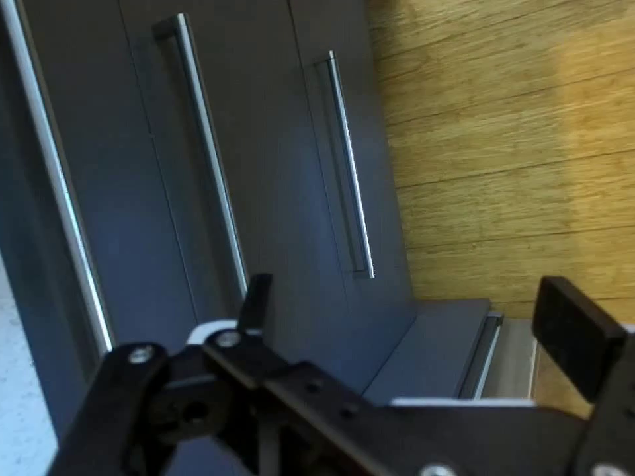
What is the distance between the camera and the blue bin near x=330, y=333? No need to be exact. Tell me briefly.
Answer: I don't see any blue bin in this image.
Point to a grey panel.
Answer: x=432, y=347
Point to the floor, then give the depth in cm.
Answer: x=514, y=152, 95 cm
